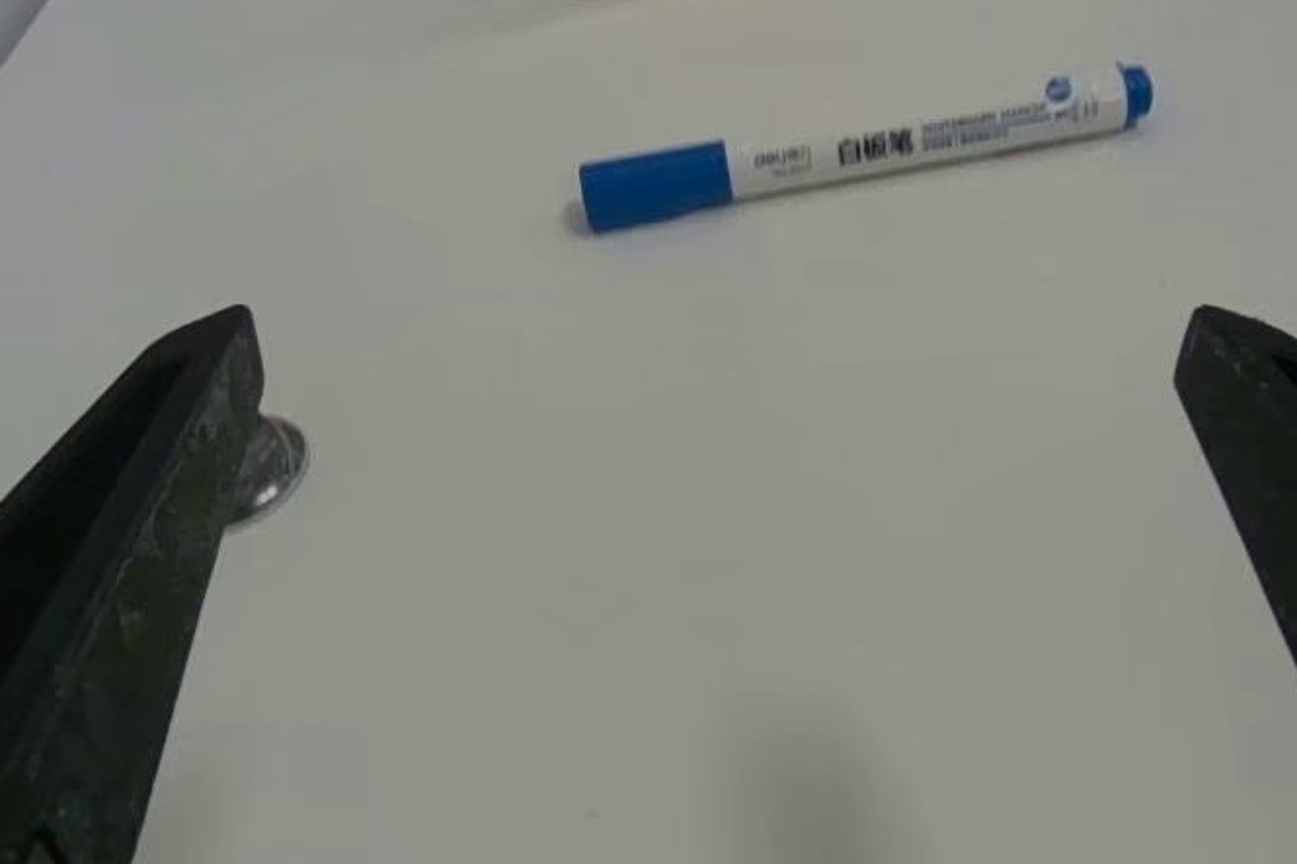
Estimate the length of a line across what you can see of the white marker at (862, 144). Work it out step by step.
Actual size ≈ 14.6 cm
Endpoints: (581, 200), (1153, 88)
Size in the image = √((1153 - 581)² + (200 - 88)²) = 583 px
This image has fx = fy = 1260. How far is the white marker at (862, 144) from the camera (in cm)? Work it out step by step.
Distance = focal length × actual size / size in the image = 1260 × 14.6 / 583 = 31.6 cm
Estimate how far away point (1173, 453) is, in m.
0.24
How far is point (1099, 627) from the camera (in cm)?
21.1
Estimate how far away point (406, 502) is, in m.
0.27
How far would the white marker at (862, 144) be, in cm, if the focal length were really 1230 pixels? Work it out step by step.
Distance = focal length × actual size / size in the image = 1230 × 14.6 / 583 = 30.8 cm
